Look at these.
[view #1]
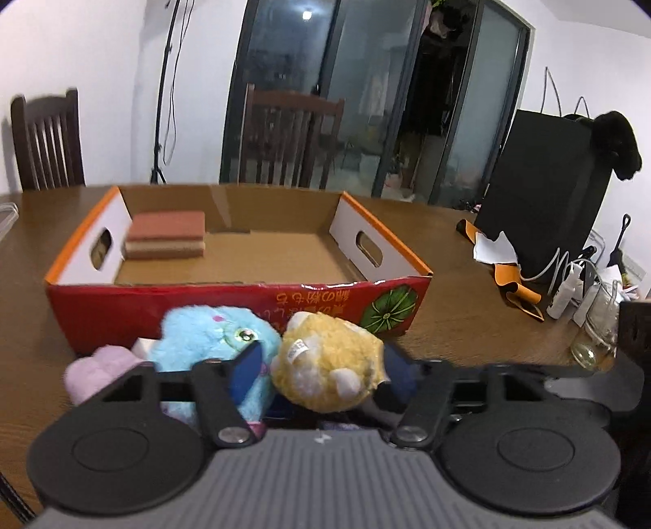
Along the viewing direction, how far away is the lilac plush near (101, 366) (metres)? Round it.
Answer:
Approx. 0.15 meters.
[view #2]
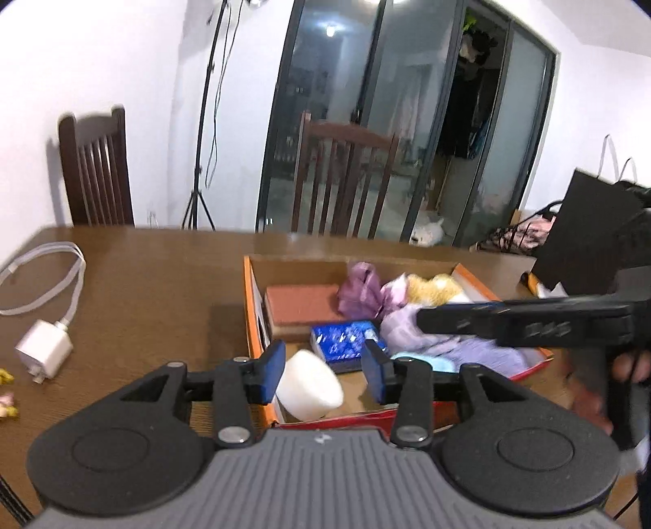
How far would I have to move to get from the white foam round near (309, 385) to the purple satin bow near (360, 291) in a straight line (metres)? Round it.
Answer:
Approx. 0.15 meters.
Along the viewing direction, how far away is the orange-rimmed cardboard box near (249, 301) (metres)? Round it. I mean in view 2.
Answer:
Approx. 0.28 meters.
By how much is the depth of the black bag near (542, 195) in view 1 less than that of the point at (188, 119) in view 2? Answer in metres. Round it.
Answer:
0.99 meters.
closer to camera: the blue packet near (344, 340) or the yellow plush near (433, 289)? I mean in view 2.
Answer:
The blue packet.
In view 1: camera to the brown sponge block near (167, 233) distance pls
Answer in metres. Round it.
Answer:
Approx. 0.31 meters.
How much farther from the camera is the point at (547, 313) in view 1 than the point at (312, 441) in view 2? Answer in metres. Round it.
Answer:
0.34 meters.
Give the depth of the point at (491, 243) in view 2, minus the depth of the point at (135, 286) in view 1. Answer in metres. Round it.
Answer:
1.94 meters.
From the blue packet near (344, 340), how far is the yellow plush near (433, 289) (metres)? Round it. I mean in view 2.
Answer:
Approx. 0.16 meters.
